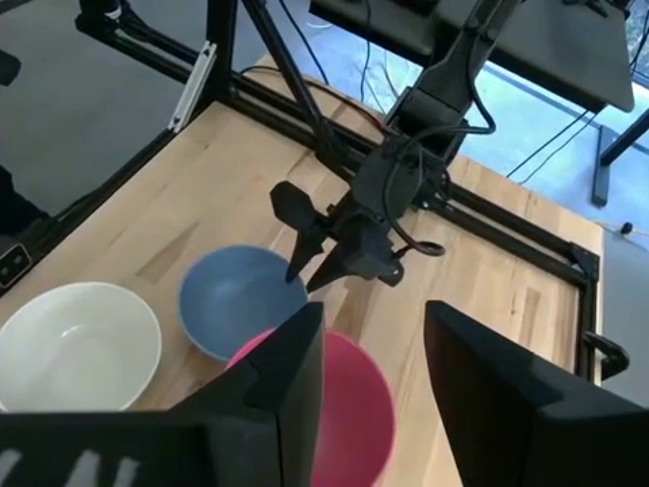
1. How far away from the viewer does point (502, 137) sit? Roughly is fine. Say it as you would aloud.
Two thousand five hundred sixty-four millimetres.
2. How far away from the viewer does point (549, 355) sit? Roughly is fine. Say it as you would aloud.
Six hundred sixty-eight millimetres.
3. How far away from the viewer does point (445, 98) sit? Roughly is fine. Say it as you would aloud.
Four hundred thirty-eight millimetres.
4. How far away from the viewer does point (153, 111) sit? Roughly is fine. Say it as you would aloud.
One thousand nine hundred sixty-six millimetres.
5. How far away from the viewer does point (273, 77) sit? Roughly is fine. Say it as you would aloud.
Eight hundred fifty-five millimetres.
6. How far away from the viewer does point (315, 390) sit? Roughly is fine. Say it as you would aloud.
Eighty-eight millimetres.
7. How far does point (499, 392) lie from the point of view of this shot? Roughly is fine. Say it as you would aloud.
Sixty-seven millimetres.
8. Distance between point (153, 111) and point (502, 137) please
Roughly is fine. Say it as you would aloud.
One thousand nine hundred twelve millimetres.
